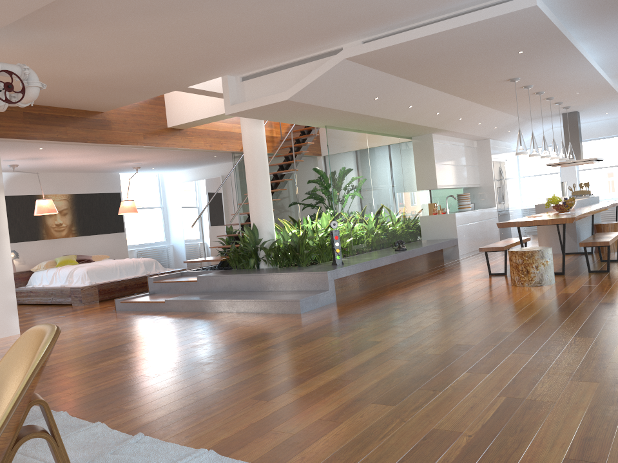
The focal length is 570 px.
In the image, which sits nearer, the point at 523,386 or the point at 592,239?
the point at 523,386

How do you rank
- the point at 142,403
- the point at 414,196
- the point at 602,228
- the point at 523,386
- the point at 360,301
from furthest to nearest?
the point at 414,196
the point at 602,228
the point at 360,301
the point at 142,403
the point at 523,386

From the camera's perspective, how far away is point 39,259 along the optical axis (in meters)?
10.6

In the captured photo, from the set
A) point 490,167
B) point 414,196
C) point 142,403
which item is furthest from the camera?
point 490,167

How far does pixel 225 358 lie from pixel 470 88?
529 centimetres

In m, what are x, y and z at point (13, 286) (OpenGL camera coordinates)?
(-3.40, -0.63, -6.56)

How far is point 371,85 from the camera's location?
6587 millimetres

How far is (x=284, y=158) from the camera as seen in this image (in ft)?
37.1

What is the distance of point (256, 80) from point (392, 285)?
3.15 m

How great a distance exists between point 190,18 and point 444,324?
3268 mm

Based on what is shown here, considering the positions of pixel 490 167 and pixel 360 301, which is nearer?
pixel 360 301

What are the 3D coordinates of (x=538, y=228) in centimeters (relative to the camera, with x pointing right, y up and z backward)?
(382, 4, -955)

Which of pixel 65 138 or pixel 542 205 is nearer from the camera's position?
pixel 65 138

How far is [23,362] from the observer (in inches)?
76.8

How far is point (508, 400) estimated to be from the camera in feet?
9.42

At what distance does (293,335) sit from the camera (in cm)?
496

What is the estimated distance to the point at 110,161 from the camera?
33.5ft

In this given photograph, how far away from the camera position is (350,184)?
8480 mm

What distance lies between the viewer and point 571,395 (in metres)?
2.86

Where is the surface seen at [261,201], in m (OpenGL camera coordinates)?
(-0.65, 0.41, -7.84)

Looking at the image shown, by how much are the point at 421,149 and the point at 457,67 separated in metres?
3.91

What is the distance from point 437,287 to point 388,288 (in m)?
0.67

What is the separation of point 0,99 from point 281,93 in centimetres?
273
